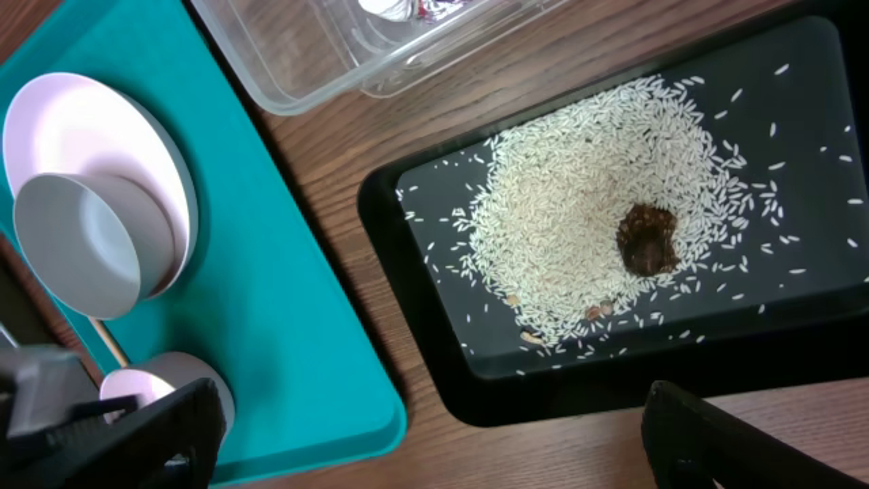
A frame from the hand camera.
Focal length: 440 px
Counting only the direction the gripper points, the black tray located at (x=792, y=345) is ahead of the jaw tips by 5.4 inches.
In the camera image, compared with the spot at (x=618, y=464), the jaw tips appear higher.
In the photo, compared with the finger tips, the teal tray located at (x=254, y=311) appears higher.
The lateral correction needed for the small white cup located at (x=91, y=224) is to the left.
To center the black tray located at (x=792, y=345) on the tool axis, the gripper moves 8.3 inches to the right and 3.6 inches down.
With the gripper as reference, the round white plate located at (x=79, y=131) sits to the left.
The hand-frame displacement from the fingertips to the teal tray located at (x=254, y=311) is 6.0 inches to the left, 5.4 inches down and 9.6 inches forward.
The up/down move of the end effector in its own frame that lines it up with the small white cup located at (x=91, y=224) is 2.9 inches down.
